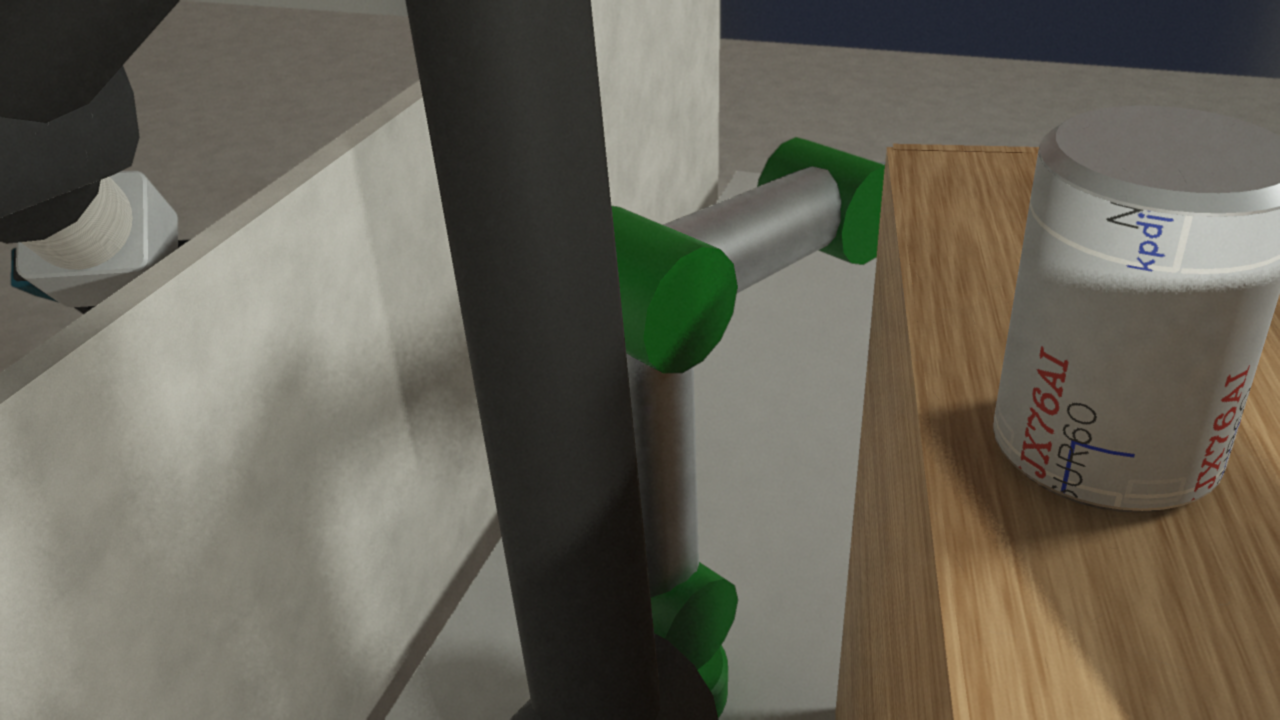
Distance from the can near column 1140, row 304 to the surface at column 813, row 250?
0.514m
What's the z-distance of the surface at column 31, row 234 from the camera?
0.551m
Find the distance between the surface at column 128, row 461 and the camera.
0.609m
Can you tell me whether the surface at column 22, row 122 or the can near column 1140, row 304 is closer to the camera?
the can near column 1140, row 304
